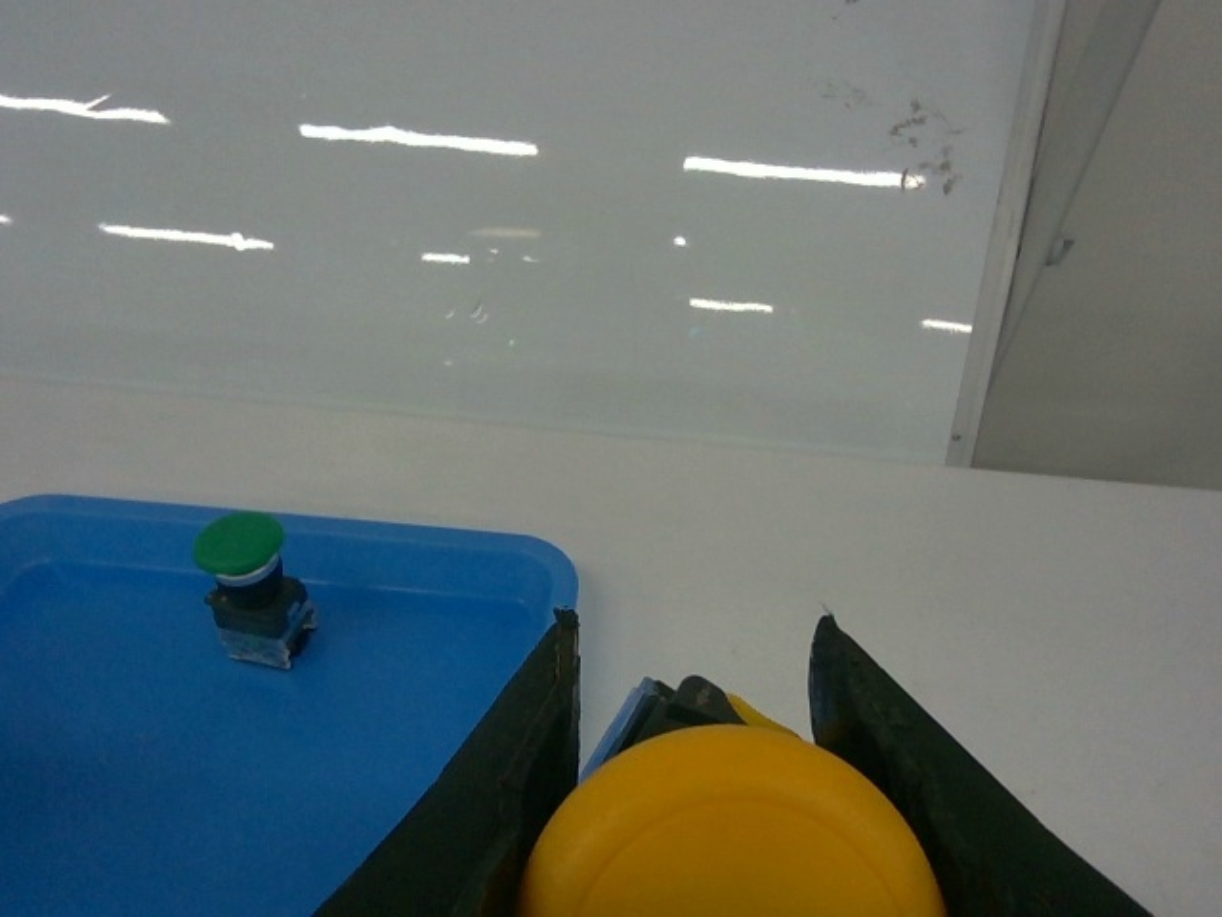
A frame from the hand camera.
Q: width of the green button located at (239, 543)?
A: That'd be about 1.5 inches.
